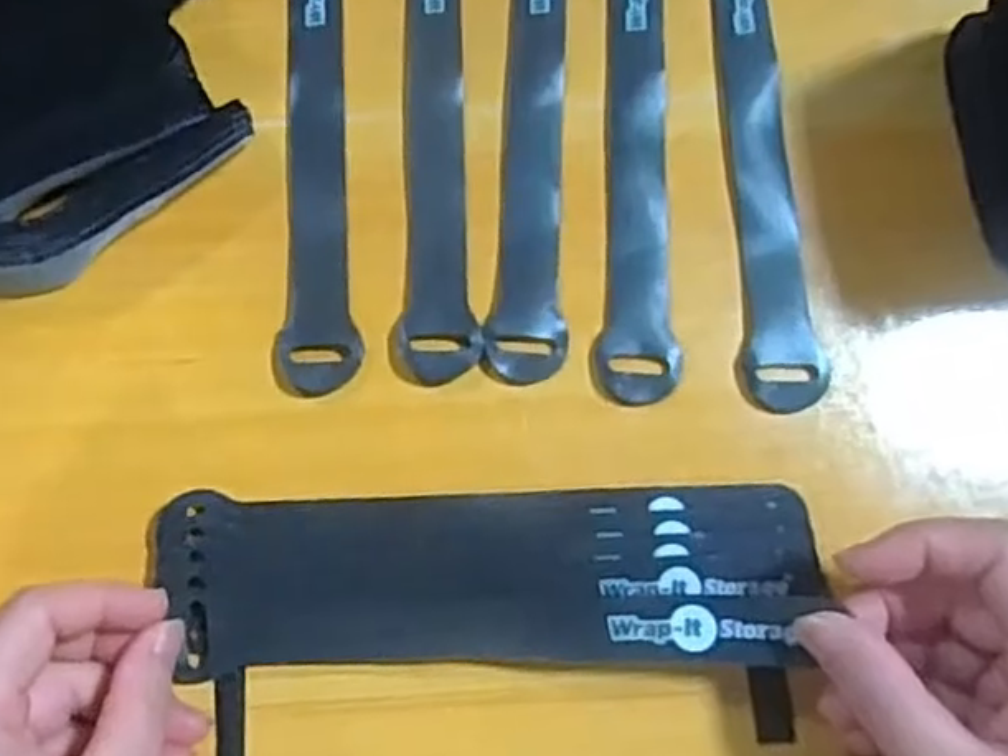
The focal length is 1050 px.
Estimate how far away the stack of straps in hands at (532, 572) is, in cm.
32.0
